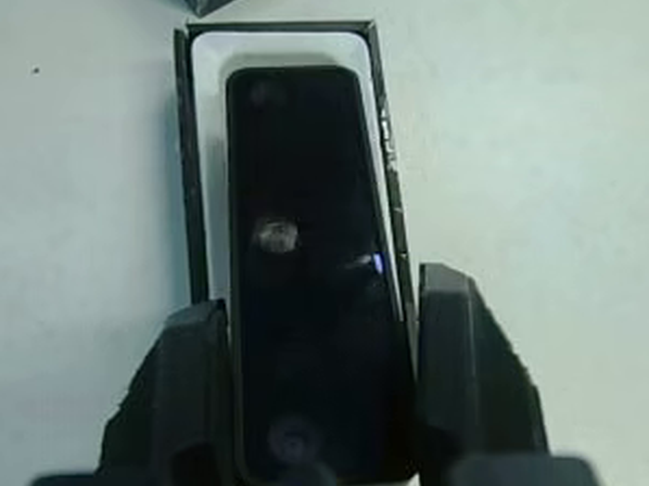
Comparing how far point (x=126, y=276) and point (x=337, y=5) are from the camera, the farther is point (x=337, y=5).
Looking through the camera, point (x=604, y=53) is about 19.6 centimeters away.
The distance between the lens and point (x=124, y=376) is 15.4 centimeters.
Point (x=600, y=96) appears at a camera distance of 19.1 centimeters.
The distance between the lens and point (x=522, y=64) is 19.2 centimeters.
